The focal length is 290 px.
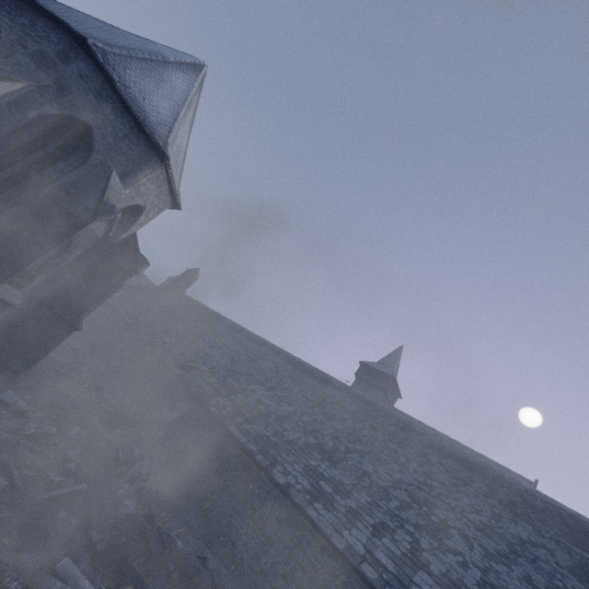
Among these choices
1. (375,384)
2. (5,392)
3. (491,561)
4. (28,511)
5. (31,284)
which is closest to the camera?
(28,511)

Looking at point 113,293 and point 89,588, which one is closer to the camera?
point 89,588

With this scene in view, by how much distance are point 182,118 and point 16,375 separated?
31.4 feet

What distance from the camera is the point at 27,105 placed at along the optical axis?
6.60 m

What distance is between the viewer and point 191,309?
100ft

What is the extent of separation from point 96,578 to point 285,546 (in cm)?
585

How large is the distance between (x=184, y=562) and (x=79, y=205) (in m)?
8.90

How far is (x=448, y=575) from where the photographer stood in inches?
319

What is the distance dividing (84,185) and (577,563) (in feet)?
60.1

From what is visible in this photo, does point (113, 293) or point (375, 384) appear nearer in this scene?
point (113, 293)

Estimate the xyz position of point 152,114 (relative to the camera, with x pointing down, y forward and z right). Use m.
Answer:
(-5.28, 8.65, -4.18)

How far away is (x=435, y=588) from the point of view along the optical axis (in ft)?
25.3

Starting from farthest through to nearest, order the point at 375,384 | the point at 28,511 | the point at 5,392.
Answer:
the point at 375,384, the point at 5,392, the point at 28,511

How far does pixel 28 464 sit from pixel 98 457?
337 centimetres

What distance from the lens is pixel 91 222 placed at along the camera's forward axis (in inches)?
283

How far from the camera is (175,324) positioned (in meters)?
24.7

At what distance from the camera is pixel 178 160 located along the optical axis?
34.6ft

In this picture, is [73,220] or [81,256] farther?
[81,256]

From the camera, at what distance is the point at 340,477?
36.1ft

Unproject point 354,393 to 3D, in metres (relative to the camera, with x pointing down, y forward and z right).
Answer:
(6.17, 18.38, 3.76)

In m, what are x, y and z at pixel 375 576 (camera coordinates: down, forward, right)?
(7.40, 7.73, 2.14)

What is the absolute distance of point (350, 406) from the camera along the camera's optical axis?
1670 centimetres

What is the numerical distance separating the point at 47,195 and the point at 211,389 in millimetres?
11183
